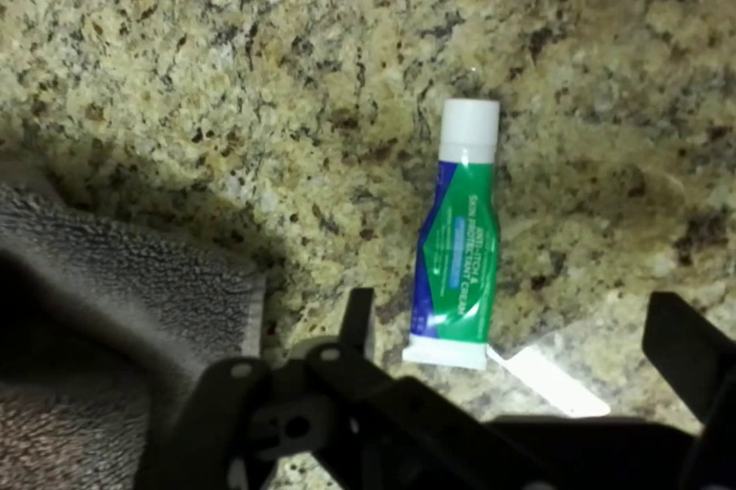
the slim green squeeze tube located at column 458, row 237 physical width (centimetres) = 3.2
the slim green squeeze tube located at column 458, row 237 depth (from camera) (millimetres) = 208
